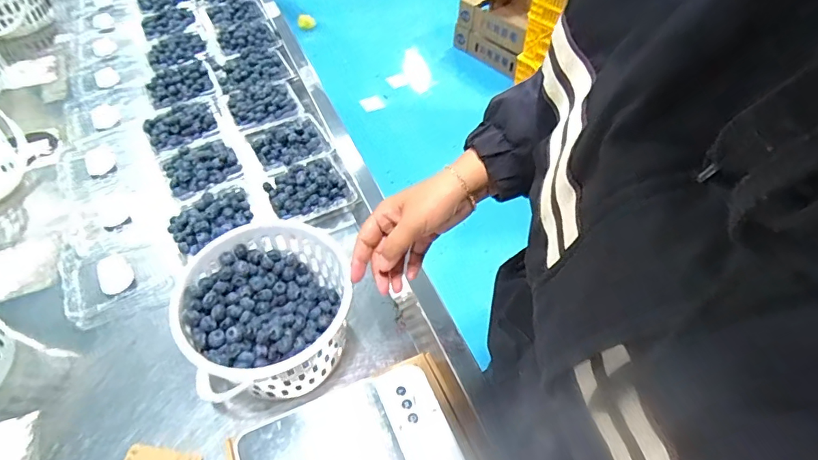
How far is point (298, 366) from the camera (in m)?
0.442
